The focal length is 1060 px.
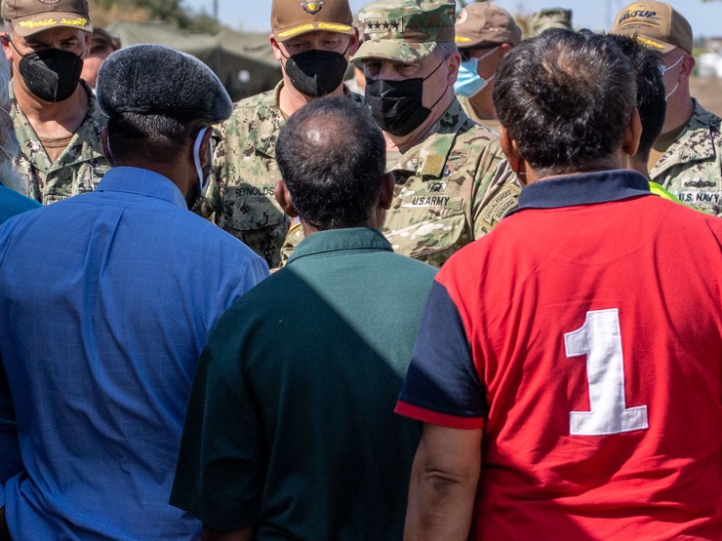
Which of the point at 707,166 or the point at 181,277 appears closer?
the point at 181,277

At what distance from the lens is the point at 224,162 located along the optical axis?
4209 millimetres

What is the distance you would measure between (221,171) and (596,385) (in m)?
2.50

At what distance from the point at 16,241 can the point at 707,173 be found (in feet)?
8.59

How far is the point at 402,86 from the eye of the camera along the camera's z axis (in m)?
3.73

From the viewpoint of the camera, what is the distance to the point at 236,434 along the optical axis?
2190 millimetres

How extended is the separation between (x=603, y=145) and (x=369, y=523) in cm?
91

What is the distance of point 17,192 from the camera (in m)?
2.85

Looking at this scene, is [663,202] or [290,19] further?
[290,19]

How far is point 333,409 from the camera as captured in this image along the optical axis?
7.13 feet

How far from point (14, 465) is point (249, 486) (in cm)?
73

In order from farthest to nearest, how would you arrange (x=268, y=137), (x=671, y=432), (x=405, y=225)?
(x=268, y=137) > (x=405, y=225) > (x=671, y=432)

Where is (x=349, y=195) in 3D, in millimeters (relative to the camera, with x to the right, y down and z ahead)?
(-24, -163, 2293)

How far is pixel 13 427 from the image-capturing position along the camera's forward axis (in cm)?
263

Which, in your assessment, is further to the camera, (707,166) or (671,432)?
(707,166)

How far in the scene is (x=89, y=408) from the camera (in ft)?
7.87

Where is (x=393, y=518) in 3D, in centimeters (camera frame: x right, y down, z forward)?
(7, 52, 223)

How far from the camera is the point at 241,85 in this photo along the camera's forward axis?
74.5 feet

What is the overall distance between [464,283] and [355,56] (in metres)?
1.99

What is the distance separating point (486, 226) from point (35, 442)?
1.62m

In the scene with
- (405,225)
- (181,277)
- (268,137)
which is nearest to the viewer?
(181,277)

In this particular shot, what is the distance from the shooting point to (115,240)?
2.43 metres

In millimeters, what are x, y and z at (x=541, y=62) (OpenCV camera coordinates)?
(362, -416, 2127)
